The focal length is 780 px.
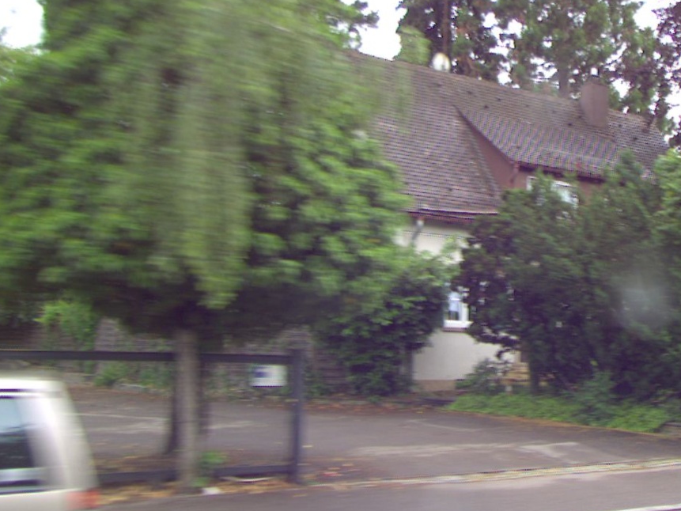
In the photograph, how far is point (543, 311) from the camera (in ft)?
47.6

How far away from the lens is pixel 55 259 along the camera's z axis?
756cm

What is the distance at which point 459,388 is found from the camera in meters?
18.8

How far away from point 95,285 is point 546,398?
9779mm

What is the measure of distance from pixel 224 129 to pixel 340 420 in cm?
838

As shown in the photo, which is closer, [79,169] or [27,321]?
[79,169]

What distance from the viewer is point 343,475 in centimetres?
878

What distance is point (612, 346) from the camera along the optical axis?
13.4 m

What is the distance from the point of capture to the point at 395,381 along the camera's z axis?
59.3 feet

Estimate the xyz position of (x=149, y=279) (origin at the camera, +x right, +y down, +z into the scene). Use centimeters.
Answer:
(-163, 22, 722)

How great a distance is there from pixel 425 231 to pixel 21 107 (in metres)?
12.6

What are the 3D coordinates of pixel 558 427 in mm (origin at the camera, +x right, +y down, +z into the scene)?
(3642, 2748, 12490)

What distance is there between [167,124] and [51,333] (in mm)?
23698

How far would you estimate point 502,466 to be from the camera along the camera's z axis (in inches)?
369

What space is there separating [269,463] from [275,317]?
5.20ft

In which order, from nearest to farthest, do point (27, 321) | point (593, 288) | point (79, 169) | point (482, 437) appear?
point (79, 169), point (482, 437), point (593, 288), point (27, 321)

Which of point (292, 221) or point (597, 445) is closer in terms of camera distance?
point (292, 221)

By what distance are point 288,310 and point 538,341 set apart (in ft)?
25.8

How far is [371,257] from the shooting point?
7.63 metres

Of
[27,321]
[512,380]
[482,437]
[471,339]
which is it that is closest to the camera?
[482,437]

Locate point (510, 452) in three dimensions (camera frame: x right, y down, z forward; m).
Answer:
(2.31, 2.58, 10.28)

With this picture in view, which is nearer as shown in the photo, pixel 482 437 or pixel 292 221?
pixel 292 221

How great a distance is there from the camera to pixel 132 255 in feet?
23.5
